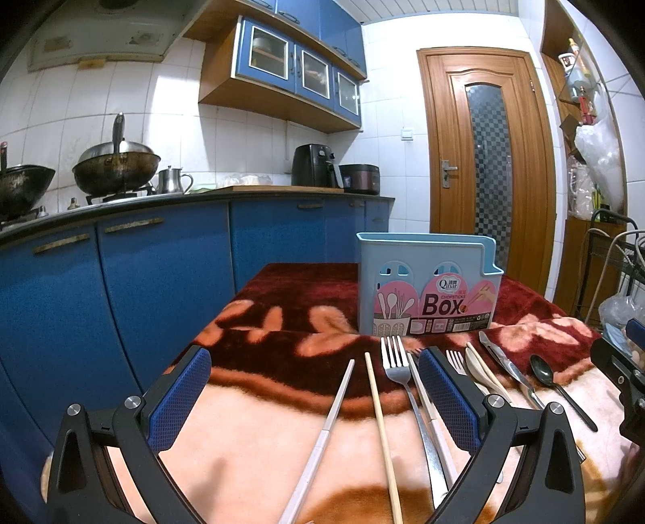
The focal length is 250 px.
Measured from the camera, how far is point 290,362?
0.23 metres

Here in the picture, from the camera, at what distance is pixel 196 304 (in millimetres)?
633

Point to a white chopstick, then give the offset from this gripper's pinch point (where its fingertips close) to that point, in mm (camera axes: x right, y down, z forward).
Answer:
(322, 435), offset (4, 72, 12)

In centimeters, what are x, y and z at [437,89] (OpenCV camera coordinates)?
(80.6, -124.2, 116.4)

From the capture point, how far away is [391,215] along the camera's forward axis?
1.64 meters

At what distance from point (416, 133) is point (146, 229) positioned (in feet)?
5.30

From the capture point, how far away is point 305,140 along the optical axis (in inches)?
61.41

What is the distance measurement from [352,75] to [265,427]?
1.98 m

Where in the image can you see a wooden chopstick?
[381, 427]

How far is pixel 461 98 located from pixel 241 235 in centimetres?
159.1

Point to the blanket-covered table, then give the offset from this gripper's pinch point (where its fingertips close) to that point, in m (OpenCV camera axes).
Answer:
(281, 315), offset (-0.049, 0.020, 0.214)

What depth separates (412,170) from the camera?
146.2cm

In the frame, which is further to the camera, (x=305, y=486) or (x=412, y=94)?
(x=412, y=94)

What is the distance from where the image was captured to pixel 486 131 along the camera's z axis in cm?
108.7

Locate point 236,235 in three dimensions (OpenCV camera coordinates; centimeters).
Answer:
(-23.8, -12.0, 71.0)

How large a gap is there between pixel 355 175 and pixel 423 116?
65.9 centimetres

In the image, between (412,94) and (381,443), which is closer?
(381,443)

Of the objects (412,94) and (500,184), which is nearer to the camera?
(500,184)

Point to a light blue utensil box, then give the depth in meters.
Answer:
[429,298], 0.258 meters

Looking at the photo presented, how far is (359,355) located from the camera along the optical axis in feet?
0.78

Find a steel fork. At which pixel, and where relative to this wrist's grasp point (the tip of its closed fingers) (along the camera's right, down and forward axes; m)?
(397, 369), offset (0.074, 0.050, 0.077)

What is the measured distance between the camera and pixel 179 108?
847 millimetres
